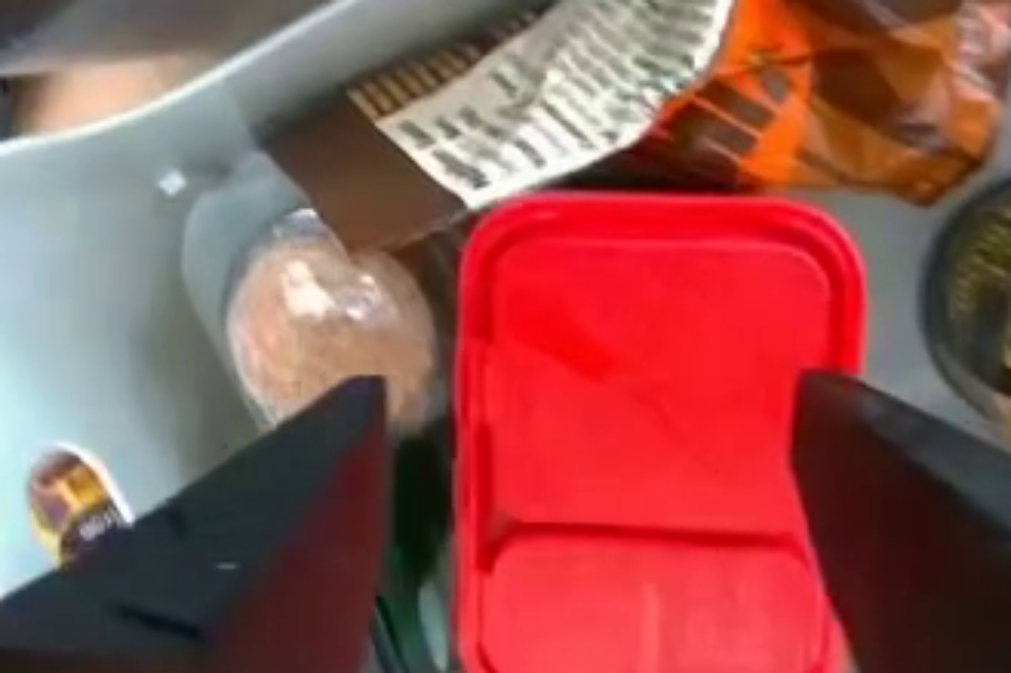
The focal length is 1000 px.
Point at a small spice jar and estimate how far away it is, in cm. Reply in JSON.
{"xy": [308, 327], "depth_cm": 14.3}
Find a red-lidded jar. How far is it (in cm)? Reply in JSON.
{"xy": [646, 453], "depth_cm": 11.6}
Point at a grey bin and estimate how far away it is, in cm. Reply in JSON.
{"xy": [1, 299], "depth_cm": 14.8}
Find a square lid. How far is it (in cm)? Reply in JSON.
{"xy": [769, 419], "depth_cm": 11.4}
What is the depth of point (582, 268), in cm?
11.4
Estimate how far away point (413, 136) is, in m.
0.155
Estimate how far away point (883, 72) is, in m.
0.151
